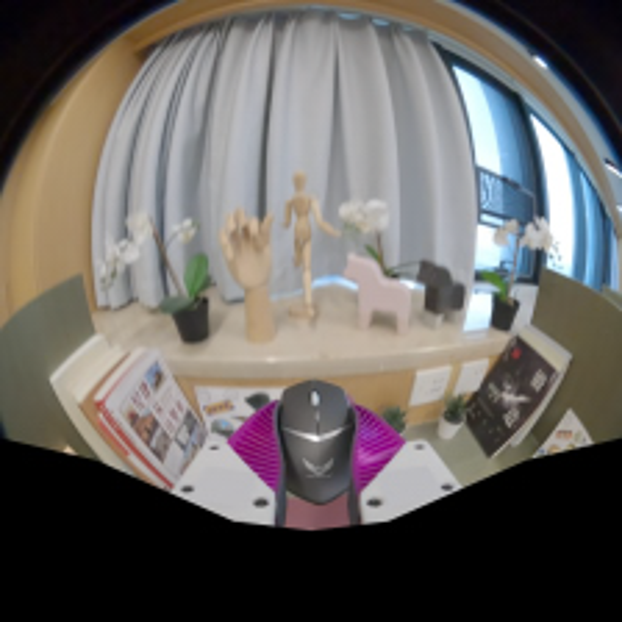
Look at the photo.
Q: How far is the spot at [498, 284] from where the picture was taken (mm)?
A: Roughly 451 mm.
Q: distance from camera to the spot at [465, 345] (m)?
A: About 0.429 m.
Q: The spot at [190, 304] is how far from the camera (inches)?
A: About 16.2 in.
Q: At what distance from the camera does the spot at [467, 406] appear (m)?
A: I'd estimate 0.480 m.
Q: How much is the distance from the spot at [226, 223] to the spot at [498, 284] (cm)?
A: About 60.2 cm apart.
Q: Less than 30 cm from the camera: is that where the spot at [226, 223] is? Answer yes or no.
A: no
